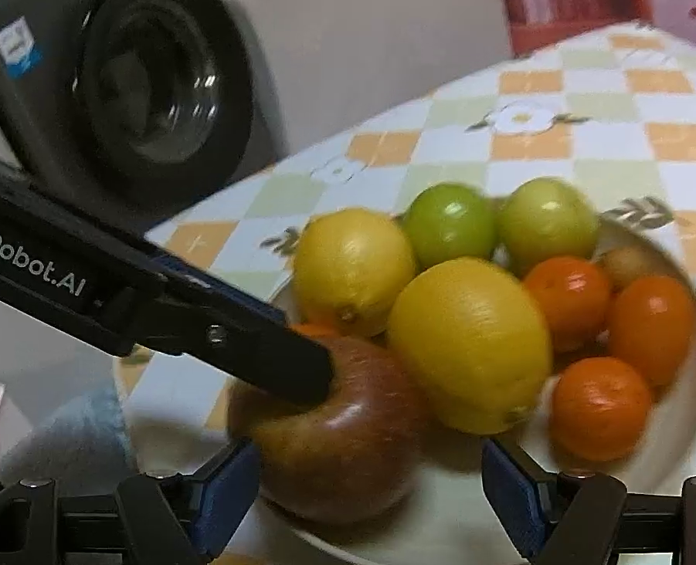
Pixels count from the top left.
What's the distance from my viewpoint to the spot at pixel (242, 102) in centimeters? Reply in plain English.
The z-distance from the camera to the spot at pixel (242, 102) is 118.4 centimeters.
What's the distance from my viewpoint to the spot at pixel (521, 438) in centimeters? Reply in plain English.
The z-distance from the camera to the spot at pixel (521, 438) is 20.4 centimeters.
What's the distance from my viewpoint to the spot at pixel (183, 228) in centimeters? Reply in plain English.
The z-distance from the camera to the spot at pixel (183, 228) is 41.5 centimeters.
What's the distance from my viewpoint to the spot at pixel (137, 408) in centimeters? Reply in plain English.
The z-distance from the camera to the spot at pixel (137, 408) is 28.0 centimeters.
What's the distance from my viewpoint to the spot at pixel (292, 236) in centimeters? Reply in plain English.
The z-distance from the camera to the spot at pixel (292, 236) is 36.1 centimeters.
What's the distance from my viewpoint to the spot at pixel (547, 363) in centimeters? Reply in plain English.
The z-distance from the camera to the spot at pixel (547, 363) is 18.7 centimeters.
